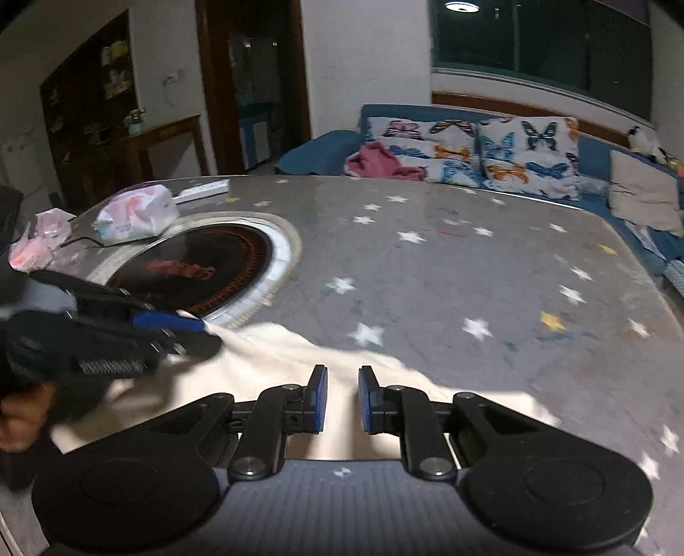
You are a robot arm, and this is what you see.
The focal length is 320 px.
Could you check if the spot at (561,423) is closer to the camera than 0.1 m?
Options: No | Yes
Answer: No
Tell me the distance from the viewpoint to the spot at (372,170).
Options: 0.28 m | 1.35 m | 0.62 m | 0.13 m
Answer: 1.35 m
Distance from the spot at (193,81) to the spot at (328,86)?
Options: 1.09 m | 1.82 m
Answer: 1.09 m
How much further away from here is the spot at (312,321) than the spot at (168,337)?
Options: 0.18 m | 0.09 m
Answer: 0.09 m
